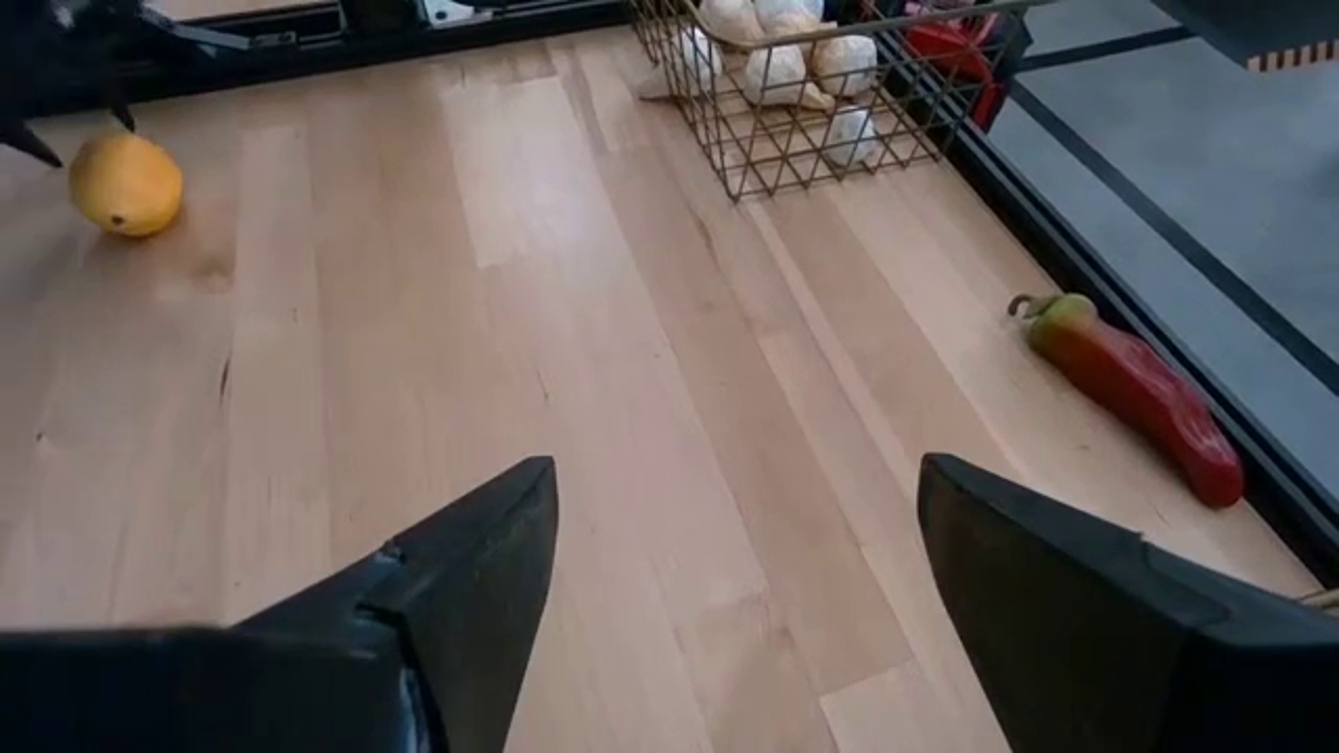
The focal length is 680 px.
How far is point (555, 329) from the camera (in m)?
0.387
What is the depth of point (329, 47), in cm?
51.9
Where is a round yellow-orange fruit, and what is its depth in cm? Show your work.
Pixel: (128, 180)
Edges: (104, 229), (148, 141)
Span in the image = √((148 - 104)² + (229 - 141)²) = 98 px
Actual span ≈ 6.2 cm
Distance from the camera = focal length · actual span / span in the image = 680 · 6.2 / 98 = 43.0 cm
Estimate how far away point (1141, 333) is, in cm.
36.7
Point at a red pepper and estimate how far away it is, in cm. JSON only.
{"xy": [1103, 358], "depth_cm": 34.9}
